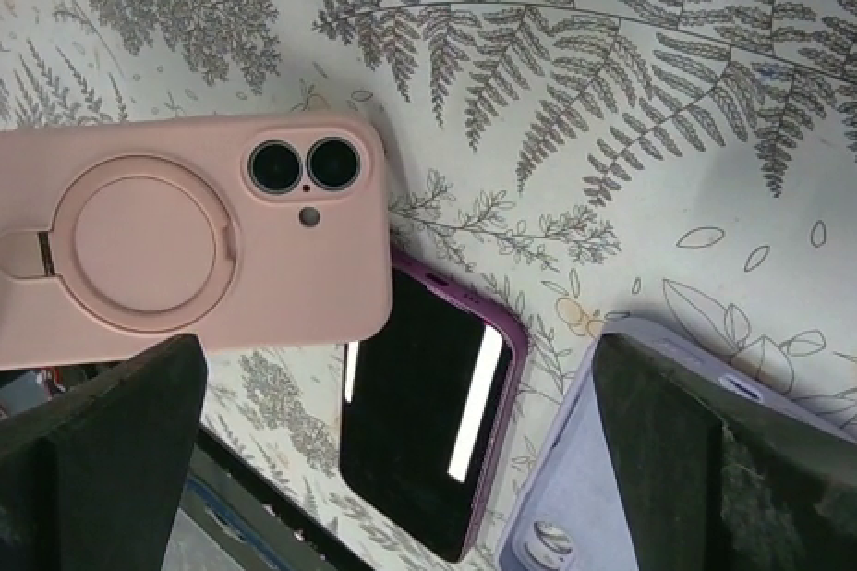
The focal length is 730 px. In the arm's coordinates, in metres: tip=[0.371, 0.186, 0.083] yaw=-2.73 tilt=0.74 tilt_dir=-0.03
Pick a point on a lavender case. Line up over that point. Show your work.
Lavender case: at (566, 551)
Spot straight below the gripper: (570, 214)
Offset right in the image ≈ 0.013 m
Offset up in the image ≈ -0.142 m
Image right, in the arm's axes = (cos(yaw), sin(yaw)) = (cos(-2.73), sin(-2.73)) = (-0.916, -0.400)
Image up, in the arm's axes = (-sin(yaw), cos(yaw)) = (0.400, -0.916)
Move = offset right × image right + offset up × image up = 0.013 × (-0.916, -0.400) + (-0.142) × (0.400, -0.916) = (-0.069, 0.125) m
New position = tip + move = (0.371, 0.186) + (-0.069, 0.125) = (0.302, 0.311) m
Distance to move = √((-0.069)² + 0.125²) = 0.143 m
Lined up before moving (within 0.02 m)? 0.143 ≥ 0.02, so no
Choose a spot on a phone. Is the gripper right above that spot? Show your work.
Phone: at (429, 385)
Spot straight below the gripper: (570, 214)
Offset right in the image ≈ -0.045 m
Offset up in the image ≈ -0.085 m
Image right, in the arm's axes = (cos(yaw), sin(yaw)) = (cos(-2.73), sin(-2.73)) = (-0.916, -0.400)
Image up, in the arm's axes = (-sin(yaw), cos(yaw)) = (0.400, -0.916)
Move = offset right × image right + offset up × image up = -0.045 × (-0.916, -0.400) + (-0.085) × (0.400, -0.916) = (0.007, 0.096) m
New position = tip + move = (0.371, 0.186) + (0.007, 0.096) = (0.378, 0.282) m
Distance to move = √(0.007² + 0.096²) = 0.096 m
Lined up (within 0.02 m)? 0.096 ≥ 0.02, so no
